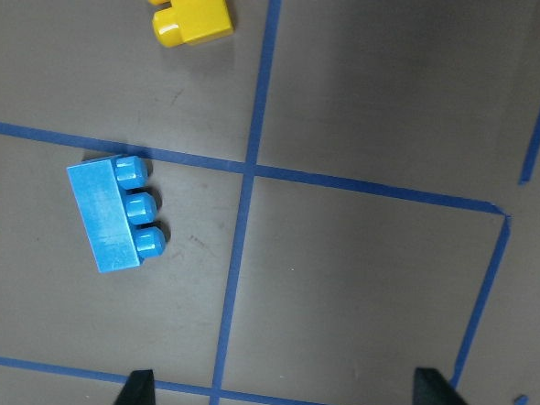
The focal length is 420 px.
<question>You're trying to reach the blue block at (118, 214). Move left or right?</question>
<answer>Left.</answer>
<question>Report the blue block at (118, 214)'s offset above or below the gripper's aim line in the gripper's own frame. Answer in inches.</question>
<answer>Up: 1.6 in.</answer>
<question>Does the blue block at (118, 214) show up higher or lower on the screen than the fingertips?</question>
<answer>Higher.</answer>
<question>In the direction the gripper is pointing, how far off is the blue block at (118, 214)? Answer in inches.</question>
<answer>7.8 in.</answer>
